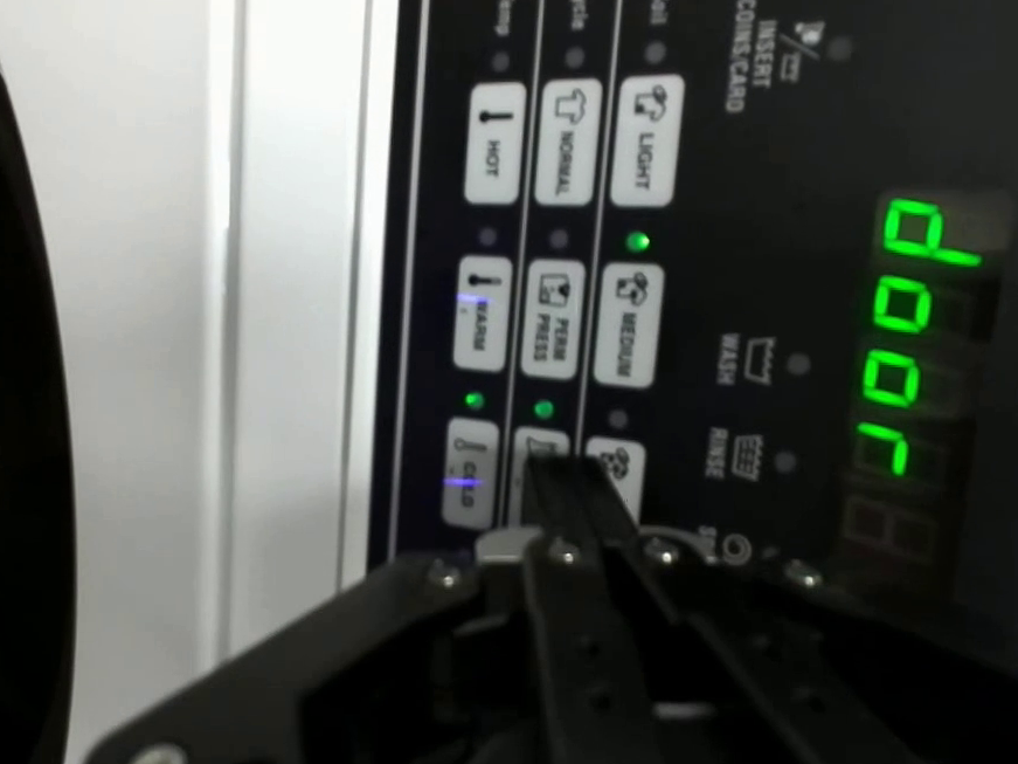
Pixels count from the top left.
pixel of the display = (901, 305)
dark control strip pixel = (736, 206)
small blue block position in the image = Not in this picture.
